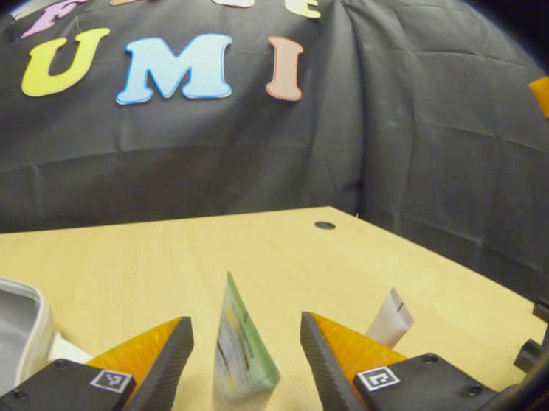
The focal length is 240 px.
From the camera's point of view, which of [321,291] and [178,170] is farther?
[178,170]

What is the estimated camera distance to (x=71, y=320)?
0.20m

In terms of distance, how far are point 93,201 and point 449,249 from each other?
1.31 meters

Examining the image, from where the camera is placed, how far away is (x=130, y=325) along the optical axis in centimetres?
23.4

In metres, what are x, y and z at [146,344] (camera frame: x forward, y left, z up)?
(0.082, 0.060, -0.076)

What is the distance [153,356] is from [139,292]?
0.30 m

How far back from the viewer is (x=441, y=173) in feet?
2.31

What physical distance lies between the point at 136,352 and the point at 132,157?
29.15 inches

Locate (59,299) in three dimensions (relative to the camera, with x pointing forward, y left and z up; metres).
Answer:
(0.233, 0.346, -0.170)

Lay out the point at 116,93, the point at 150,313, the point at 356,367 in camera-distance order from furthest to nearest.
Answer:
the point at 116,93
the point at 150,313
the point at 356,367

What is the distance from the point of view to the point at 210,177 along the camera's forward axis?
0.75 m

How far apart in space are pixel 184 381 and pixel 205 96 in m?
0.82

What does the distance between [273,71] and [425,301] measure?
0.88 meters

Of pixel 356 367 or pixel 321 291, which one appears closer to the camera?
pixel 356 367

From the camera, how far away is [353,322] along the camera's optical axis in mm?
290

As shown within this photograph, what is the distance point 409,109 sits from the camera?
0.70 m

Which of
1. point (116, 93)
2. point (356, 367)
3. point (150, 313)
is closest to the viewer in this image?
point (356, 367)

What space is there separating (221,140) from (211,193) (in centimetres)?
20.3

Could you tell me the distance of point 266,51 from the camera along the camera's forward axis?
703mm

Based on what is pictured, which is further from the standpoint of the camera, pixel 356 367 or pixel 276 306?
pixel 276 306

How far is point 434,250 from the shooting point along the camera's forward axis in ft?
2.37

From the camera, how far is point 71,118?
0.52 meters

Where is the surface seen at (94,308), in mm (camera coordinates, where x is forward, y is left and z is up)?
(246, 267, -176)
